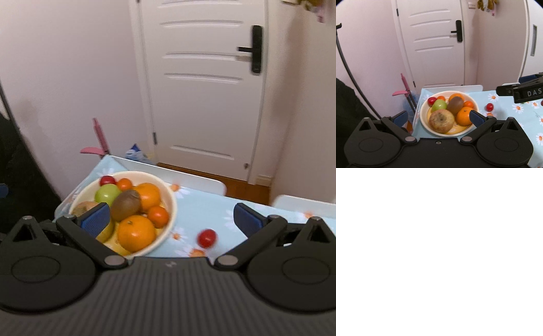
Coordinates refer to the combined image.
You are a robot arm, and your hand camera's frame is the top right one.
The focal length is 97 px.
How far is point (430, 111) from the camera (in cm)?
35.9
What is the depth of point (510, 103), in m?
0.340
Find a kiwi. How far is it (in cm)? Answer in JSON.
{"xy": [455, 105], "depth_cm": 29.1}
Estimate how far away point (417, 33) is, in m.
1.037
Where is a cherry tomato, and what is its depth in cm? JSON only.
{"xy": [489, 107], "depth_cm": 32.2}
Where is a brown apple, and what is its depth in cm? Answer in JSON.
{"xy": [441, 120], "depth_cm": 25.7}
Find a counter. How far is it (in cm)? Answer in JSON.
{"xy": [510, 114], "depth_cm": 29.4}
